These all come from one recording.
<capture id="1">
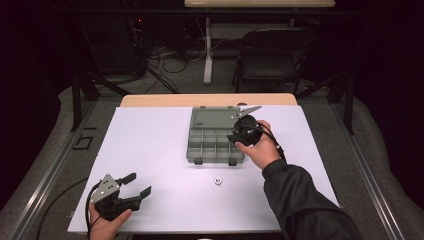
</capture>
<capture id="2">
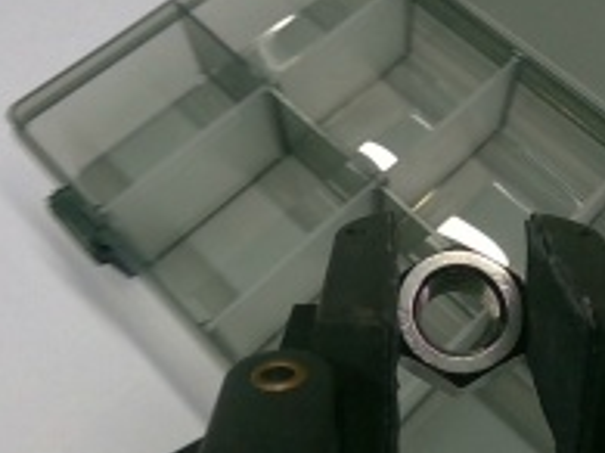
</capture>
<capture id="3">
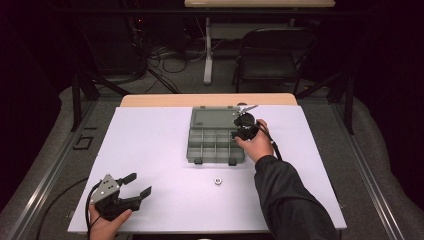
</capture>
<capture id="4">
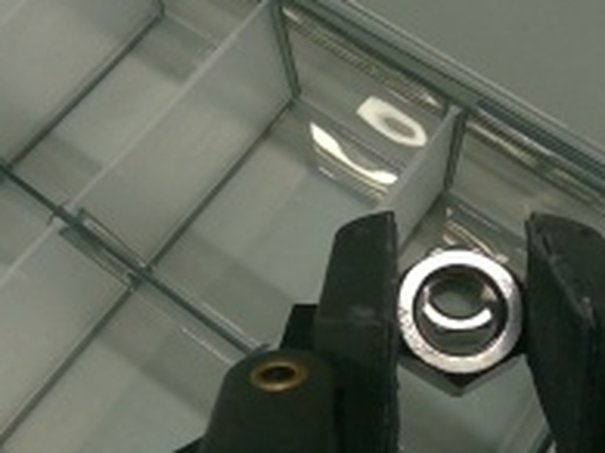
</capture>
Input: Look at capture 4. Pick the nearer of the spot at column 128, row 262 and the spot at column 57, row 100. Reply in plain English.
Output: The spot at column 128, row 262, it seems.
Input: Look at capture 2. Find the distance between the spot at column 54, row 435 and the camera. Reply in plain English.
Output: The spot at column 54, row 435 sits about 218 mm away.
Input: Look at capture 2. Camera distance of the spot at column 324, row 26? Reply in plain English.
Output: 275 mm from the camera.
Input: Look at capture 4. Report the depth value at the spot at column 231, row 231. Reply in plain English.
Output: 173 mm.
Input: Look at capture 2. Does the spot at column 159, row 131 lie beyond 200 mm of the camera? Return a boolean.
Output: true
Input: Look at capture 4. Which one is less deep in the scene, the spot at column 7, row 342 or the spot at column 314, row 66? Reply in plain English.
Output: The spot at column 7, row 342 is closer.
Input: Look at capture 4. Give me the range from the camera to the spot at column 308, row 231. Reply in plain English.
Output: It's about 171 mm away.
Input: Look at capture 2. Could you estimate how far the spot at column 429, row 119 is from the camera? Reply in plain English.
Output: It's 249 mm away.
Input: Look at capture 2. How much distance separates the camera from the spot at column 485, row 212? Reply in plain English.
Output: Maybe 229 mm.
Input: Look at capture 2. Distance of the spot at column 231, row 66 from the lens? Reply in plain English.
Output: That's 227 mm.
